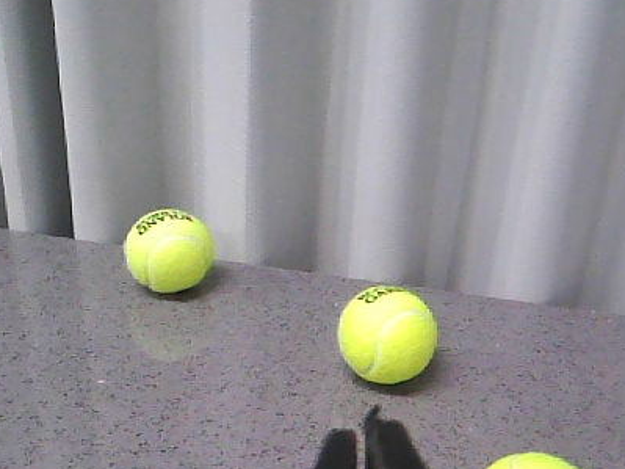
Q1. ok so the point at x=52, y=353 and the point at x=14, y=162, which one is further away from the camera in this shot
A1. the point at x=14, y=162

Q2. Report the depth value at the point at x=389, y=11.
A2. 23.5 inches

Q3. From the camera, how far is the point at x=596, y=223?
A3. 26.0 inches

Q4. How far does the point at x=234, y=107 lie from the point of view of this shot?
A4. 25.1 inches

